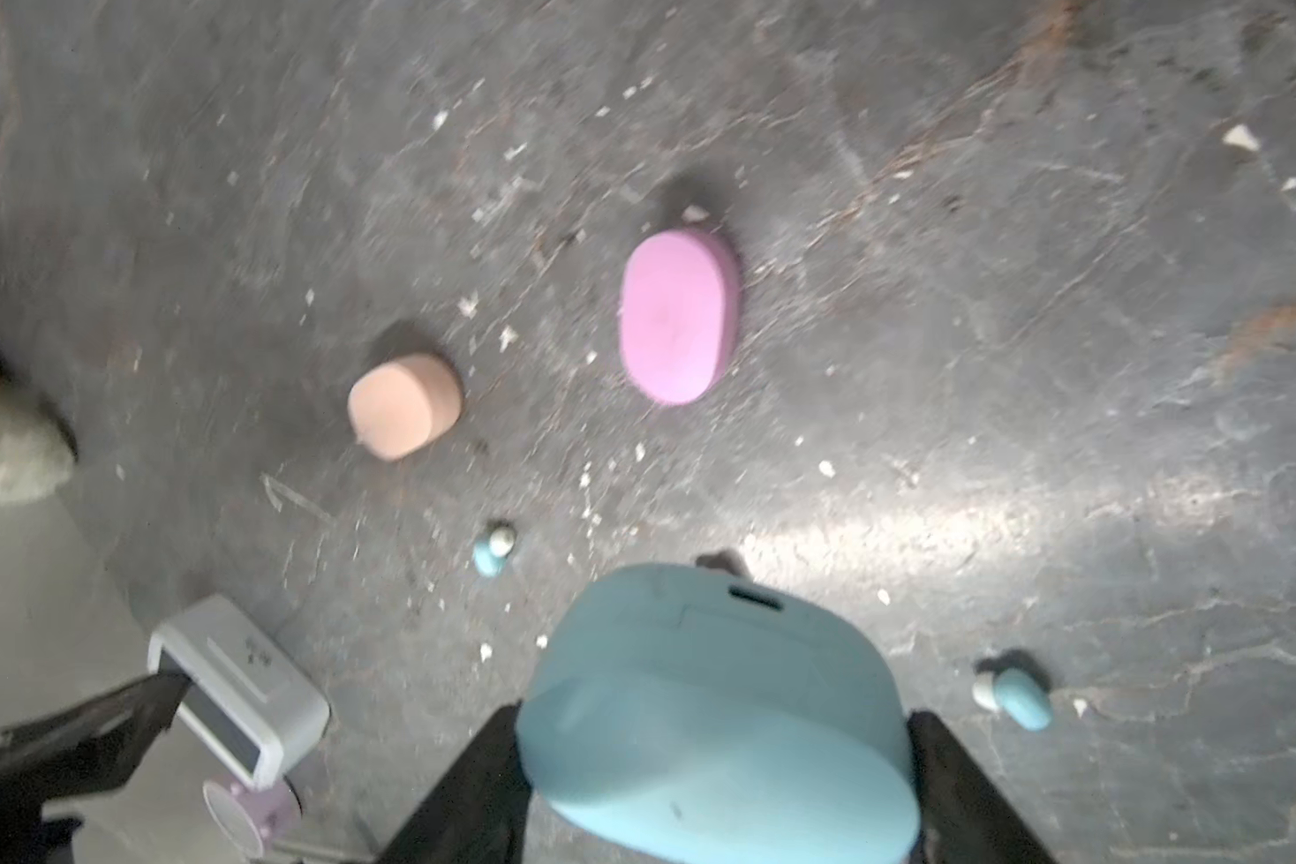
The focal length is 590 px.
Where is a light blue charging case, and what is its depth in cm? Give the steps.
Pixel: (714, 741)
Endpoints: (539, 663), (913, 791)
Apparent size = √((913 - 539)² + (791 - 663)²) = 395 px
Actual size ≈ 5.4 cm
Distance from the camera = focal length · actual size / apparent size = 590 · 5.4 / 395 = 8.1 cm
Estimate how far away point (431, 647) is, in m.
0.389
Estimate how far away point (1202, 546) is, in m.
0.193
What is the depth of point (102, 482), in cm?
51.0
